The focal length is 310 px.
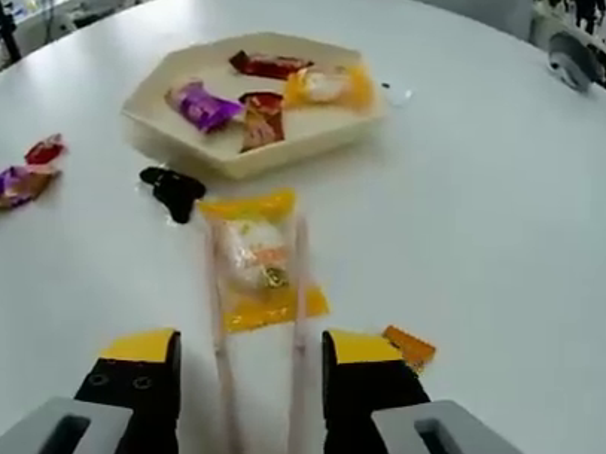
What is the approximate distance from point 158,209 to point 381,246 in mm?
134

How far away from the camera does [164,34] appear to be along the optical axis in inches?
15.54

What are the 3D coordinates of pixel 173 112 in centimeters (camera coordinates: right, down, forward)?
(-10.8, -9.6, 23.5)

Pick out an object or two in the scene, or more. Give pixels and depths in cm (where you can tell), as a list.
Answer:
- white table [517,204]: 19.7 cm
- yellow snack packet [255,256]: 14.4 cm
- pale tray [227,143]: 21.1 cm
- white desk [544,221]

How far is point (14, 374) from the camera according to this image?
10.1 centimetres

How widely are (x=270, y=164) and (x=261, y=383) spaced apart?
0.123 metres

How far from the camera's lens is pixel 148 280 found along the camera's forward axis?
150 millimetres

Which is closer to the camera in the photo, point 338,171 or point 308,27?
point 338,171

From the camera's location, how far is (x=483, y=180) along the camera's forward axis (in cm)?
21.1

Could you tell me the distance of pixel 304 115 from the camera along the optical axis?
237 mm

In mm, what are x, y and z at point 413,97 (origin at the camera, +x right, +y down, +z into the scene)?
(113, -122, 279)

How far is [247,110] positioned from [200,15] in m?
0.419

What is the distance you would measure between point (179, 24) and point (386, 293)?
53.1cm

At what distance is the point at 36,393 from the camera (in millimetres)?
99

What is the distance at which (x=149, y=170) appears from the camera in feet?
0.618

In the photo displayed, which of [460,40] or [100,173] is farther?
[460,40]

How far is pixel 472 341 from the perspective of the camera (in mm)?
139

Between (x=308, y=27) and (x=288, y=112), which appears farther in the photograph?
(x=308, y=27)
